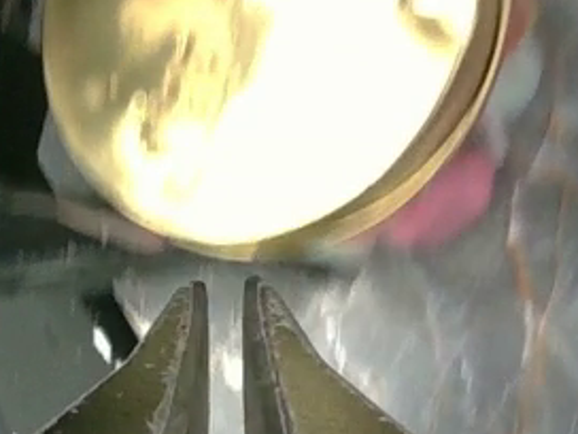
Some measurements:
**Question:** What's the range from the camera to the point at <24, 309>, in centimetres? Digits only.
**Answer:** 24.3

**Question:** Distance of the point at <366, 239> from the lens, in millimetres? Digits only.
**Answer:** 204

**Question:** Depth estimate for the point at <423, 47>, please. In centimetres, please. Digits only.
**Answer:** 13.5

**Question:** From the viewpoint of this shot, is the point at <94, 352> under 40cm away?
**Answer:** Yes

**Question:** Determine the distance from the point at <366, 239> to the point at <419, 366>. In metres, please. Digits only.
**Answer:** 0.030

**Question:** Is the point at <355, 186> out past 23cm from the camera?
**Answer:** No

